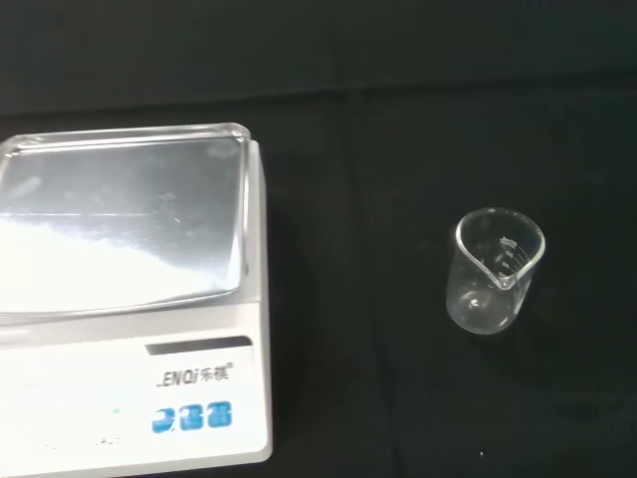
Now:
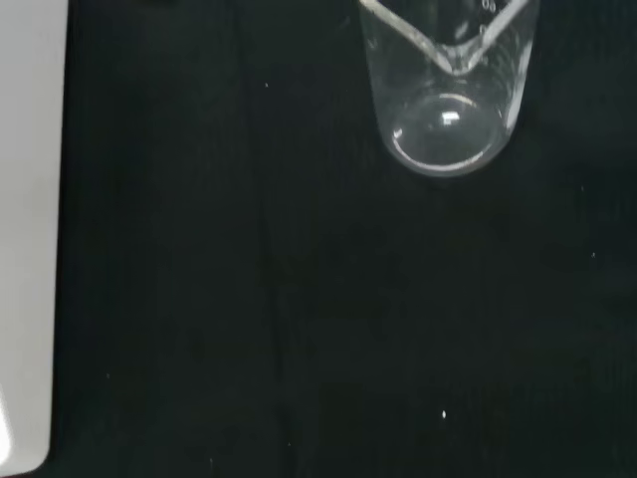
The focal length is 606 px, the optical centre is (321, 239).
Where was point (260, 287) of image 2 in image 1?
[379, 380]
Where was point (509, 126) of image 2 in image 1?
[515, 314]
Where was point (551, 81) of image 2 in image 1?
[534, 293]
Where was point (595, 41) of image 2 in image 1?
[557, 275]
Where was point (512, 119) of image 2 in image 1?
[516, 311]
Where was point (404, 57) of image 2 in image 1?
[476, 276]
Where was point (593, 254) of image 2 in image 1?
[555, 385]
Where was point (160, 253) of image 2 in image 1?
[322, 354]
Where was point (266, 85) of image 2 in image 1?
[379, 270]
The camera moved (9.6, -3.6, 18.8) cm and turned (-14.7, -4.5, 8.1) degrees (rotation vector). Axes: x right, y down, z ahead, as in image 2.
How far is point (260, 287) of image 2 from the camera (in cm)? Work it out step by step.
Match in image 1: (379, 380)
Lens distortion: small
With the camera's turn undone = (379, 380) rotated by (14.7, 4.5, -8.1) degrees = (434, 210)
Shift in x = 434 - 260 = 174 px
Pixels from centre = 434 - 321 = 113 px
Depth = (focal length * move right - pixels from centre * move ahead) / shift = (606 * 9.6 - 113 * 18.8) / 174 = (5817.6 - 2124.4) / 174 = 3693.2 / 174 = 21.2 cm
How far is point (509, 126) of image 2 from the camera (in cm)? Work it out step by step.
Match in image 1: (515, 314)
Lens distortion: small
With the camera's turn undone = (515, 314) rotated by (14.7, 4.5, -8.1) degrees = (568, 125)
Shift in x = 568 - 509 = 59 px
Pixels from centre = 568 - 321 = 247 px
Depth = (focal length * move right - pixels from centre * move ahead) / shift = (606 * 9.6 - 247 * 18.8) / 59 = (5817.6 - 4643.6) / 59 = 1174 / 59 = 19.9 cm
